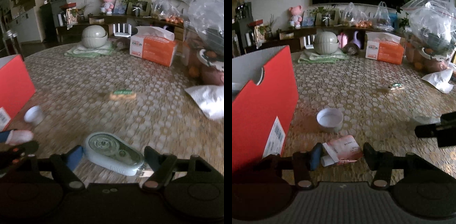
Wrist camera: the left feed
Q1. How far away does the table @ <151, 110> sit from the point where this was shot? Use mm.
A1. Somewhere near 223 millimetres.

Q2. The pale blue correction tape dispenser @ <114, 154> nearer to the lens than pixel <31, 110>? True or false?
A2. True

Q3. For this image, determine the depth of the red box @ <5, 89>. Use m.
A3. Roughly 0.189 metres.

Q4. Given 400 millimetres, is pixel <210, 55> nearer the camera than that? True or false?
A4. True

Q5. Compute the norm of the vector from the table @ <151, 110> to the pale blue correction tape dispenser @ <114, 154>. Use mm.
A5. Just about 124 millimetres.

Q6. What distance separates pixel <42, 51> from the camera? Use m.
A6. Maybe 0.496 metres.

